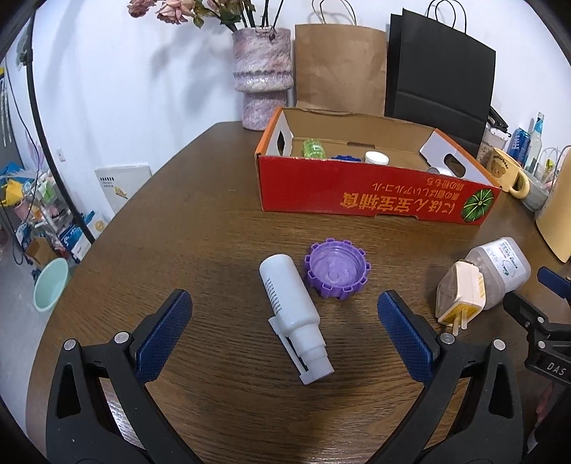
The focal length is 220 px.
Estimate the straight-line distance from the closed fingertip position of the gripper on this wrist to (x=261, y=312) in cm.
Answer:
4.7

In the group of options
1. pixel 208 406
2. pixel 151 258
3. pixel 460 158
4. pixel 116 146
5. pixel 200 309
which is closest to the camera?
pixel 208 406

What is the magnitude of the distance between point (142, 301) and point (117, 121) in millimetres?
788

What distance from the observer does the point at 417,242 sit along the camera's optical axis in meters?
0.211

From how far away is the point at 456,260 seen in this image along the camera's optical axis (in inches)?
7.47

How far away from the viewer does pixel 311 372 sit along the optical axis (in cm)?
11.2

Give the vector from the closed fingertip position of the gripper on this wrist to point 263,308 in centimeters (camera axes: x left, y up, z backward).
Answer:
(1.6, -3.0, -3.3)

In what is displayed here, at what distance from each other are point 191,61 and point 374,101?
0.486 meters

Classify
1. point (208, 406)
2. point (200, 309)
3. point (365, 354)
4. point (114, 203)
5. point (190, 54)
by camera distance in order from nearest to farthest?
point (208, 406), point (365, 354), point (200, 309), point (190, 54), point (114, 203)

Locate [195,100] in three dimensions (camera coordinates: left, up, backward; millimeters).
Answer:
(255, 359, -518)

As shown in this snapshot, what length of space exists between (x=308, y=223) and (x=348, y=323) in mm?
115

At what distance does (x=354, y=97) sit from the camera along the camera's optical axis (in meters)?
0.396

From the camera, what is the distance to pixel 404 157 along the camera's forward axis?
372 mm

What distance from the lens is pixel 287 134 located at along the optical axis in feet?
1.178

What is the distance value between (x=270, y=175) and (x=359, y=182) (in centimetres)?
8.9

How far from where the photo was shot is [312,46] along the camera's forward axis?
35.5 cm

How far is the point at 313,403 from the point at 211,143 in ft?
1.494

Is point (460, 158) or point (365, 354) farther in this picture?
point (460, 158)

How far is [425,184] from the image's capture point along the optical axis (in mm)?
198

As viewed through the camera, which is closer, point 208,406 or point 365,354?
point 208,406

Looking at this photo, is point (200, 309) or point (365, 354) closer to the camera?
point (365, 354)

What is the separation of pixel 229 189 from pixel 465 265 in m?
0.283

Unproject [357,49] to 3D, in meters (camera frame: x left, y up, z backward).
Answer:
(-0.154, 0.370, -0.330)

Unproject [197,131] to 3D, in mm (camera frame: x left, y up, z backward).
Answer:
(264, 286, -587)

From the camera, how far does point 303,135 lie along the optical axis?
396mm

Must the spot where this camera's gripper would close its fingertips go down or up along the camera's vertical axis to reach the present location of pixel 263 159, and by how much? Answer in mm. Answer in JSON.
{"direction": "up", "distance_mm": 97}

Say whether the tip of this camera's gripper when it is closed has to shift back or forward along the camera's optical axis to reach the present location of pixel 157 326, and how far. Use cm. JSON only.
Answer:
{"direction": "back", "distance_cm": 6.1}
